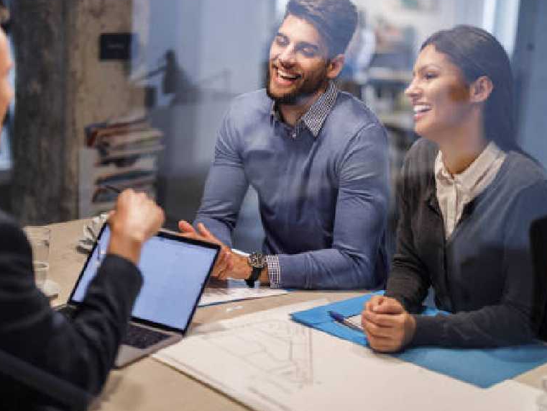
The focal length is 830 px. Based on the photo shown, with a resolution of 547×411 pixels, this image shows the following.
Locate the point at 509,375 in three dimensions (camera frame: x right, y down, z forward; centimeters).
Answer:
(37, 27, 132)

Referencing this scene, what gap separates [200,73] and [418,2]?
136cm

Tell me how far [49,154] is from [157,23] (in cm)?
68

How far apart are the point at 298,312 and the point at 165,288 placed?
26 centimetres

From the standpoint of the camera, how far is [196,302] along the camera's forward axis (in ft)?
4.83

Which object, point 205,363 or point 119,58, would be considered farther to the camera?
point 119,58

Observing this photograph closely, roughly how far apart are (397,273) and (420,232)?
10 centimetres

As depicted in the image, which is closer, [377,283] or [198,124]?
[377,283]

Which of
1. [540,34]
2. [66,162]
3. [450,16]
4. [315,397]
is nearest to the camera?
[315,397]

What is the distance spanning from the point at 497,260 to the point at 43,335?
0.87m

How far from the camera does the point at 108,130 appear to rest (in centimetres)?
311

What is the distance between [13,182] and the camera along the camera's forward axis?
2348mm

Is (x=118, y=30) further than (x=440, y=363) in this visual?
Yes

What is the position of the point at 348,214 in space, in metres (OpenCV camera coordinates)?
(0.17, 0.02, 1.92)

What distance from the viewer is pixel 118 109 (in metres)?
3.20

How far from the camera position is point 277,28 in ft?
6.84

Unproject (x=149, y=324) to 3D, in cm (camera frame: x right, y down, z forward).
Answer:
(-22, 21, 149)

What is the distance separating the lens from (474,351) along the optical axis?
140 cm

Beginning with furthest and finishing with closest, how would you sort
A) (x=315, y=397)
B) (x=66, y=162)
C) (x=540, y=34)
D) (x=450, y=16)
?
(x=66, y=162) → (x=540, y=34) → (x=450, y=16) → (x=315, y=397)

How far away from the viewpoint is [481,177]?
62.7 inches

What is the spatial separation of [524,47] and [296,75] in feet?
1.88

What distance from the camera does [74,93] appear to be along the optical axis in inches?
119

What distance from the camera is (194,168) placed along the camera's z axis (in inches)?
104
